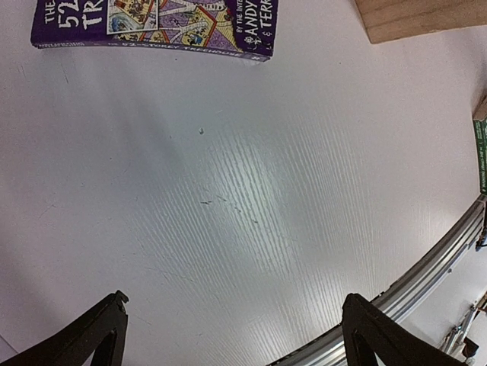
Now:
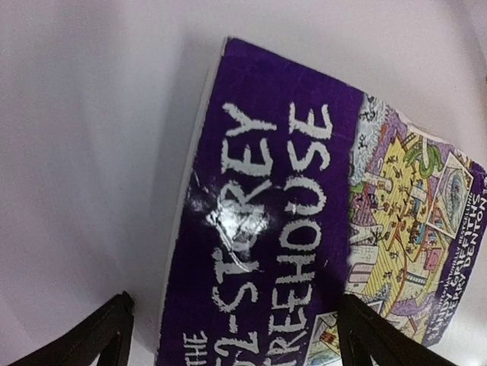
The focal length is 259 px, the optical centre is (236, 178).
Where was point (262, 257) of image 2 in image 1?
out of view
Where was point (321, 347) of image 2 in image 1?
[116, 10]
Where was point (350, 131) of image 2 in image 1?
out of view
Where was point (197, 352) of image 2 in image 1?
[50, 12]
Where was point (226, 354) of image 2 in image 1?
[63, 12]
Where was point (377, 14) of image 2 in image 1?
out of view
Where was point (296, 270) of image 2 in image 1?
out of view
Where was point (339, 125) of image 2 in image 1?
out of view
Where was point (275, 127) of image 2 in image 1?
out of view
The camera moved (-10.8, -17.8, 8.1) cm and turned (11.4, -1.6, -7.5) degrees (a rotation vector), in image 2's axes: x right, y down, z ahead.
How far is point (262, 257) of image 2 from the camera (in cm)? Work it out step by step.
Match in image 1: out of view, so can't triangulate
Estimated depth ≈ 8.3 cm
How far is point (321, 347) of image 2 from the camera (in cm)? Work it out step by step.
Match in image 1: (116, 10)
Lens distortion: too large to triangulate
Estimated depth ≈ 9.5 cm
